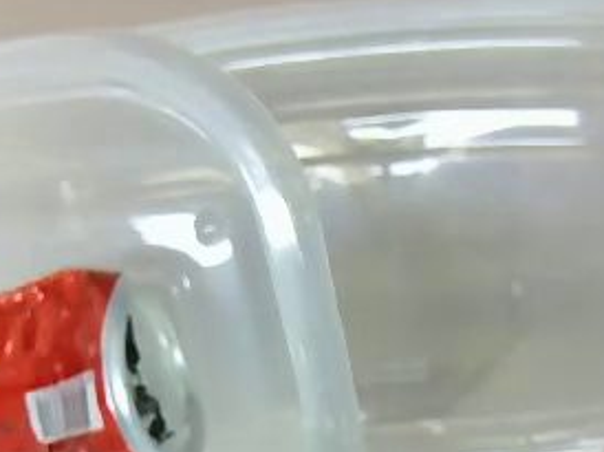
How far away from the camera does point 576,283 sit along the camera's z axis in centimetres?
32.1

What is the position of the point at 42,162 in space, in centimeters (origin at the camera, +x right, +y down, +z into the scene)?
(-11.2, -3.0, 33.6)

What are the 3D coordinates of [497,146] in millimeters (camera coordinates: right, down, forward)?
(79, -33, 318)

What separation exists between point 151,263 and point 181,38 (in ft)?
0.313

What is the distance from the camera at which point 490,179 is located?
0.320 m

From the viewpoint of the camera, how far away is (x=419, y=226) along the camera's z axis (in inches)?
12.78

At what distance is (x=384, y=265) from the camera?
328 millimetres

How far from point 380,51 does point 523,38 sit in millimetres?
58

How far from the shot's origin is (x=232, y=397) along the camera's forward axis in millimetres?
339

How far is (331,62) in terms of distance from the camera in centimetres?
32.1

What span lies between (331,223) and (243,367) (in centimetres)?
7.2

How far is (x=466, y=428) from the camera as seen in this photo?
0.332m

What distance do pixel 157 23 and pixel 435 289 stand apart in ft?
0.525

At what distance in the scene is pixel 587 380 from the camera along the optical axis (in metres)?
0.324

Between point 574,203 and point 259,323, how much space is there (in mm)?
141

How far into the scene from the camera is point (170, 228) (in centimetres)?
33.4

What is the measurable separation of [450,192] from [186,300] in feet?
0.391

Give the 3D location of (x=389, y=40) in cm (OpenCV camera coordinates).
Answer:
(3.5, -7.5, 31.8)
